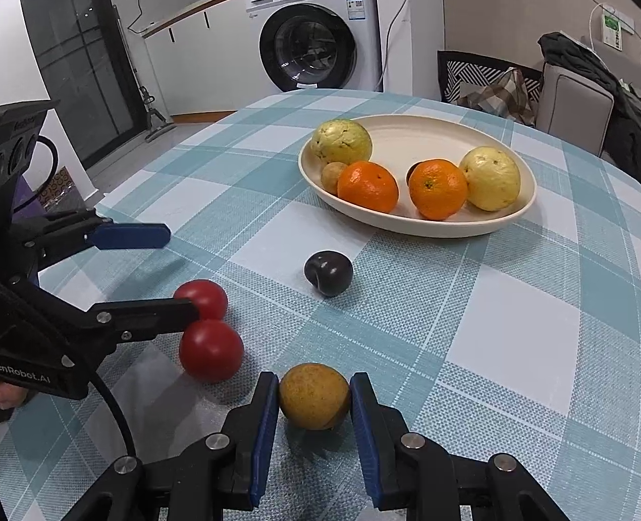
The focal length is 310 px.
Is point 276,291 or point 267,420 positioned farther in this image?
point 276,291

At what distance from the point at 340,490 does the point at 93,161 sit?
2.739 metres

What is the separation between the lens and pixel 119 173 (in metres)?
1.762

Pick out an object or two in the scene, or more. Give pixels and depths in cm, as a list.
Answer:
- brown round fruit [313,396]: 10.3 cm
- washing machine [313,45]: 128.4 cm

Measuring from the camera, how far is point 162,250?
23.6 cm

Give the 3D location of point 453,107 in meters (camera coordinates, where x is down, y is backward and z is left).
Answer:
(-0.262, -0.436, -0.218)

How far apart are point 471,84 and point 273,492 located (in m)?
1.828

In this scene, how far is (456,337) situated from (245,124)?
42.0cm

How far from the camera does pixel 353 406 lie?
0.333 feet

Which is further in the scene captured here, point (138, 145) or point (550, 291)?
point (138, 145)

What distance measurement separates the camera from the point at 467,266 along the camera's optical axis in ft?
0.621

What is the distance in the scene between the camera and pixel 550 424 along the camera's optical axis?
109mm

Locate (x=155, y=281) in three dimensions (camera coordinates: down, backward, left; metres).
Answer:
(0.012, -0.211, 0.125)

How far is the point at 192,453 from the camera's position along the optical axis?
62 millimetres

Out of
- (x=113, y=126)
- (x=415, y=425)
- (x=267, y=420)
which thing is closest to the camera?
(x=267, y=420)

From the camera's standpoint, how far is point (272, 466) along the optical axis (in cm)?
11.6

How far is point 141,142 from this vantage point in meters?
2.160

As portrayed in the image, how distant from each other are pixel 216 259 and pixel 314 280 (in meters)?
0.086
